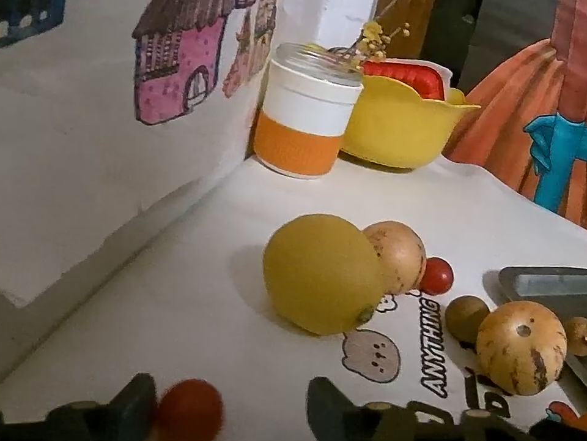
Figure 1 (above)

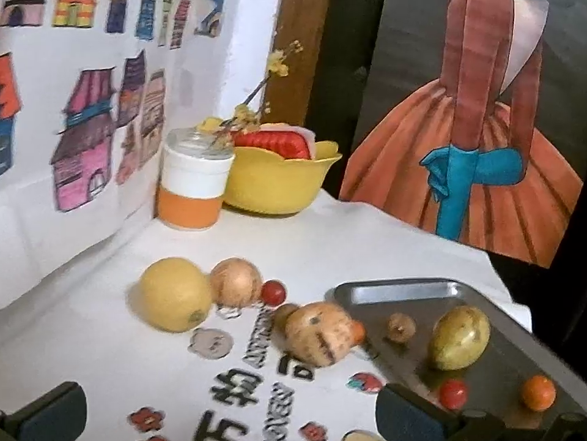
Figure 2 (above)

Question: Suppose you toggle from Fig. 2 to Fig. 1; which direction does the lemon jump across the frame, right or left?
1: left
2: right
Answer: 2

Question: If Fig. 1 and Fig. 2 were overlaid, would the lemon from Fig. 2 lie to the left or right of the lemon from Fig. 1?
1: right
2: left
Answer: 2

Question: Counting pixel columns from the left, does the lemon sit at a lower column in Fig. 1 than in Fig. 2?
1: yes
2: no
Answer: 2

